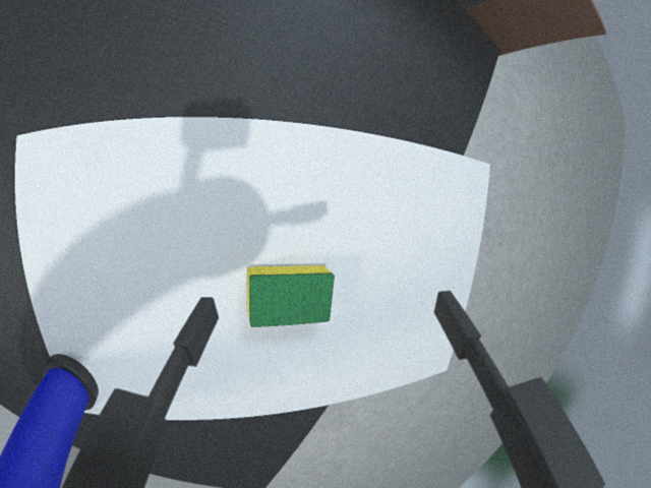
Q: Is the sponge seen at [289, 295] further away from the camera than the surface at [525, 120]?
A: No
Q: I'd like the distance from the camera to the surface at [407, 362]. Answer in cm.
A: Approximately 41.2 centimetres
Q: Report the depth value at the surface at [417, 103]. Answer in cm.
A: Approximately 30.8 centimetres
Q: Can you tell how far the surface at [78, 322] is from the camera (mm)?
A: Approximately 225 millimetres
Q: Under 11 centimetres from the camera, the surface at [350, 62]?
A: No
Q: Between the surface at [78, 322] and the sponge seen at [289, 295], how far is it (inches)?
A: Approximately 10.5 inches
